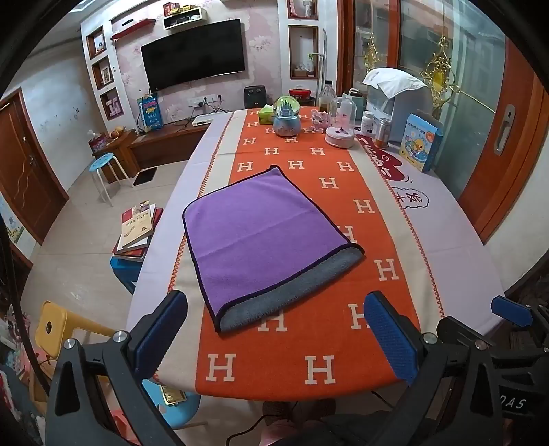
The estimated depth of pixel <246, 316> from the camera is 313 millimeters.
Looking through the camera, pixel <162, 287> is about 364 millimeters away.
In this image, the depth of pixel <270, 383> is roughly 254 millimeters.
